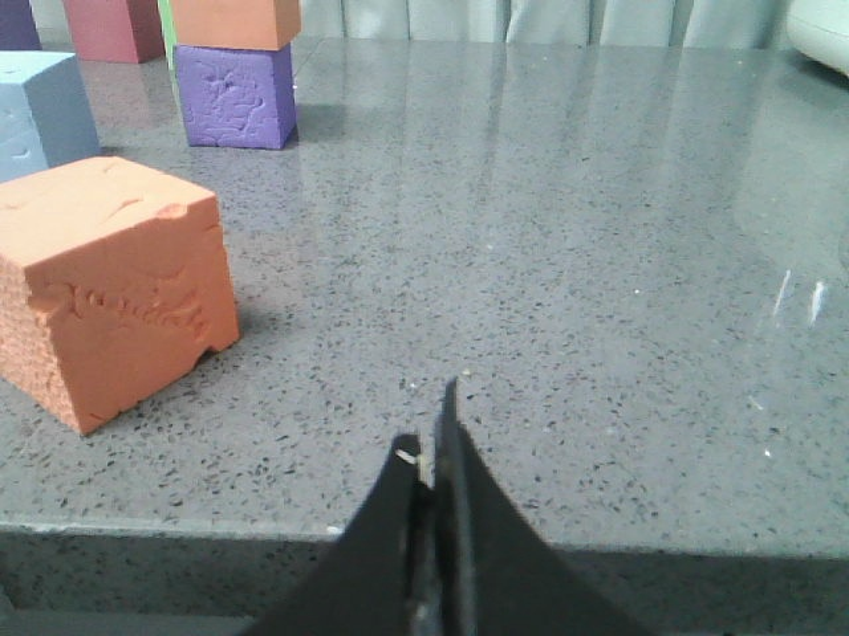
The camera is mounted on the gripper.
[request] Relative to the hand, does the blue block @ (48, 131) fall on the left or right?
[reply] Left
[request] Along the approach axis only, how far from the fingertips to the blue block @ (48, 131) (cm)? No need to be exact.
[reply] About 25 centimetres
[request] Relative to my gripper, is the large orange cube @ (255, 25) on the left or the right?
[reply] Left
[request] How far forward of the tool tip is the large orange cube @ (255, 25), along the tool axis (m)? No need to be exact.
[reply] About 0.31 metres
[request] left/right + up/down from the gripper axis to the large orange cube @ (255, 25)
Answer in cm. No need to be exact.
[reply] Left 10 centimetres and up 9 centimetres
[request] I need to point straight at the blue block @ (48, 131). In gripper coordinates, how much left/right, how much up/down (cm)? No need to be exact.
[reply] Left 20 centimetres and up 3 centimetres
